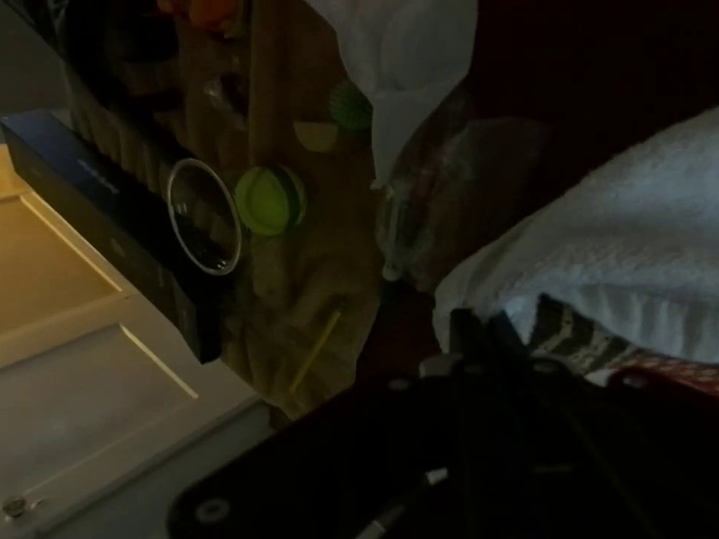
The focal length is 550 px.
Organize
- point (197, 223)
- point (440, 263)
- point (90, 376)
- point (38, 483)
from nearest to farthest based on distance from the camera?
point (440, 263) → point (197, 223) → point (38, 483) → point (90, 376)

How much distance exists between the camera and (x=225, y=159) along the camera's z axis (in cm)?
57.8

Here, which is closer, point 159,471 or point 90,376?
point 159,471

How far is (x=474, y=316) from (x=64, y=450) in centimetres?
198.1

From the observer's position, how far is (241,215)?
0.480m

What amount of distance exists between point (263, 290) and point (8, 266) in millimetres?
2390

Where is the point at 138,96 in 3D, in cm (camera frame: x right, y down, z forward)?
(-23.8, -18.8, 60.6)

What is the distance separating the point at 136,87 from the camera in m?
0.630

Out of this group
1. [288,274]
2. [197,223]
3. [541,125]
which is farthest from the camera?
[288,274]

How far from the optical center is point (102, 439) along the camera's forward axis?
72.79 inches

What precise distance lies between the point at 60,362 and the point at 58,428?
1.076 feet

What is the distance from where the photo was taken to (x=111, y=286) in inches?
99.94

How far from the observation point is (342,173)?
0.470m

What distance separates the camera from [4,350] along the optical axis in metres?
2.082

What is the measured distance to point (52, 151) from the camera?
0.759 meters

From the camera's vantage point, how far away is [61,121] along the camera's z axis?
814mm

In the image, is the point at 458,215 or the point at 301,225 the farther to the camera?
the point at 301,225

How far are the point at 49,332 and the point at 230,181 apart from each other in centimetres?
204.5

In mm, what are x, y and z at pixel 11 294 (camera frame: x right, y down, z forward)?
(-1447, 105, 2354)

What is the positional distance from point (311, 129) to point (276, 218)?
0.082 meters

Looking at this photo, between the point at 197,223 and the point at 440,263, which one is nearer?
the point at 440,263

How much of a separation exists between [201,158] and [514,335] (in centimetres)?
52.0

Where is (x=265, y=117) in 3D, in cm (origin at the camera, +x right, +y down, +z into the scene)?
(-8.3, -13.5, 49.3)
